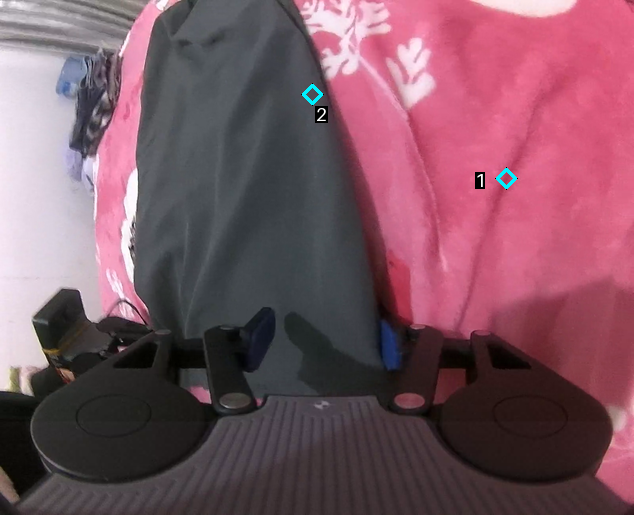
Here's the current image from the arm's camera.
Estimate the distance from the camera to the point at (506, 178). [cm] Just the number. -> 11.2
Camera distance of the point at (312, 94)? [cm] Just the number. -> 16.3
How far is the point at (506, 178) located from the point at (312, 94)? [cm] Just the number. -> 12.0
